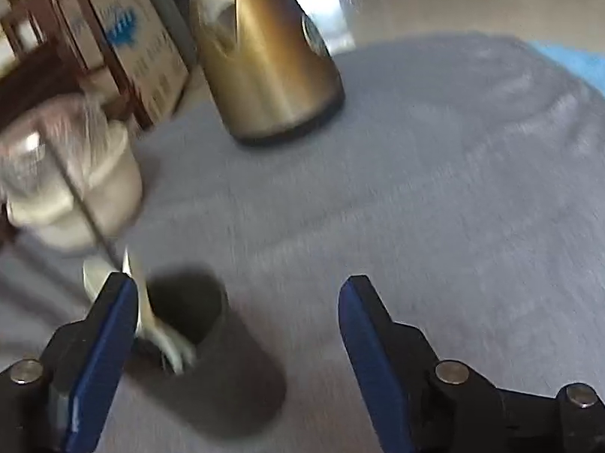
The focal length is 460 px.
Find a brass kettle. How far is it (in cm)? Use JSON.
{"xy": [274, 80], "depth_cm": 48.6}
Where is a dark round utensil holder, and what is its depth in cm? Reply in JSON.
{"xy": [233, 391], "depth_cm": 22.9}
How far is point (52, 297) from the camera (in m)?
0.472
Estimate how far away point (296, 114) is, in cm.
50.2
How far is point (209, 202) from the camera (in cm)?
49.9
